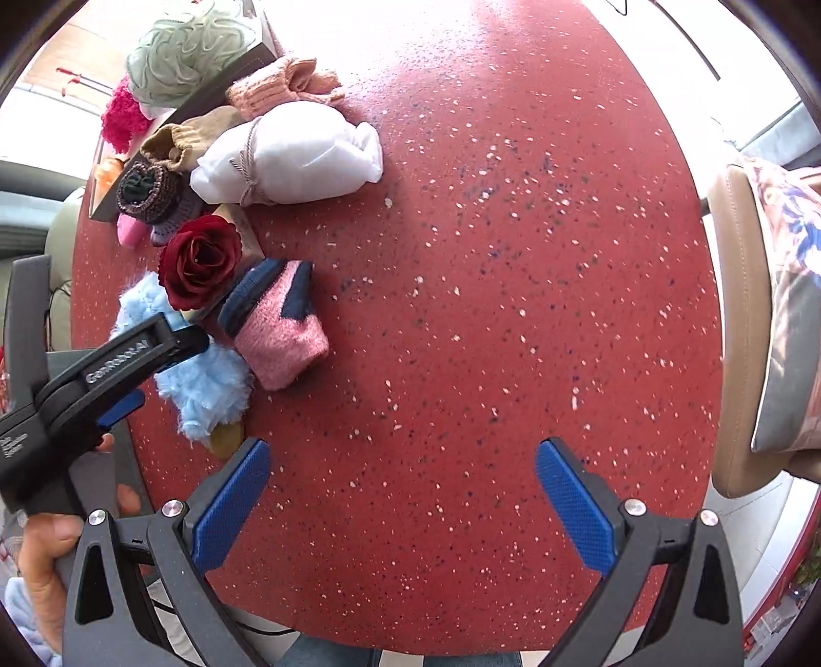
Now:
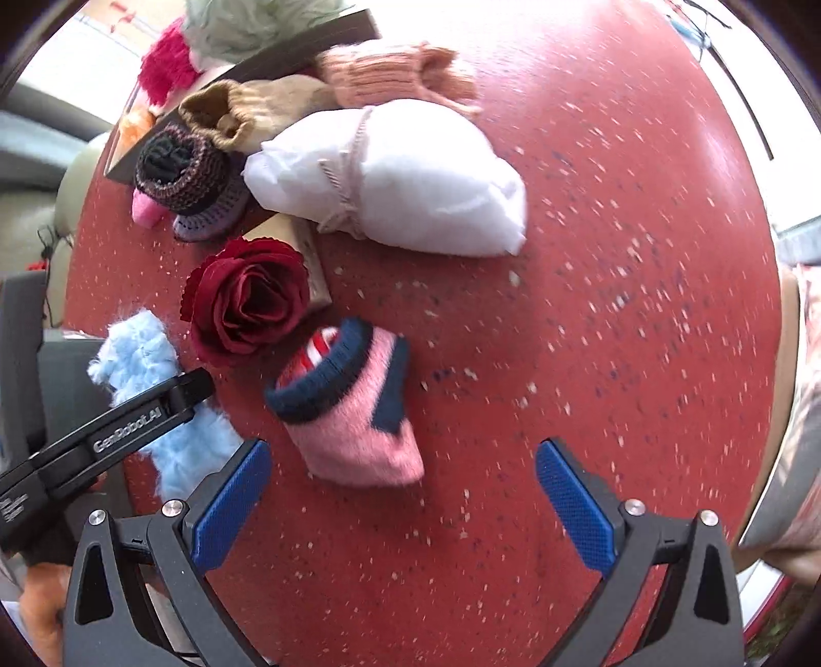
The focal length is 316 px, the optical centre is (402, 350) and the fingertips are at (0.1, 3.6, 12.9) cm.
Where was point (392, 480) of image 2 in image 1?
[302, 357]
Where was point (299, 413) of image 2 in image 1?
[235, 321]
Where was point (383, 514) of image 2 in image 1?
[328, 420]
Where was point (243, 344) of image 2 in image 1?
[200, 287]
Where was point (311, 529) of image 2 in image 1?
[279, 452]
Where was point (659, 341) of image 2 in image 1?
[536, 218]
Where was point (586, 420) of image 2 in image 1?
[477, 298]
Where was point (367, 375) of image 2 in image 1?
[278, 286]
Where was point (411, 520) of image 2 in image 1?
[350, 419]
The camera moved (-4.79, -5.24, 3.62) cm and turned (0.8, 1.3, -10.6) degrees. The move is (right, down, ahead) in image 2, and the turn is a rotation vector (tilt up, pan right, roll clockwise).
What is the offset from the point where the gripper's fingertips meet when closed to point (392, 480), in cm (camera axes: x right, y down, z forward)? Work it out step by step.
Match in image 1: (302, 357)
Lens distortion: small
Without the rotation = (302, 357) rotated by (-0.8, -1.3, 10.6) degrees = (294, 342)
Disparity in y = 342 - 480 = -138 px
Pixels from centre = 342 - 350 = -8 px
Depth = (focal length × move down - pixels from centre × move ahead) / disparity = (316 × (-5.24) - (-8) × 3.62) / (-138) = (-1655.84 - (-28.96)) / (-138) = -1626.88 / (-138) = 11.8 cm
Right of the camera ≈ -0.4 cm
Down from the camera ≈ 5.2 cm
Offset = (right, down, depth) - fingertips = (-0.4, 5.2, 11.8) - (0.1, 3.6, 12.9) = (-0.5, 1.6, -1.1) cm
If I closed now, would that point be between the fingertips? maybe
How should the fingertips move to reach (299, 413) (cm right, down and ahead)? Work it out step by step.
Match in image 1: (235, 321)
Lens distortion: too large to triangulate
Estimated depth ≈ 11.5 cm
Right of the camera ≈ -4.0 cm
Down from the camera ≈ 2.4 cm
Offset = (right, down, depth) - fingertips = (-4.0, 2.4, 11.5) - (0.1, 3.6, 12.9) = (-4.1, -1.2, -1.4) cm
If I closed now, would that point be between the fingertips? maybe
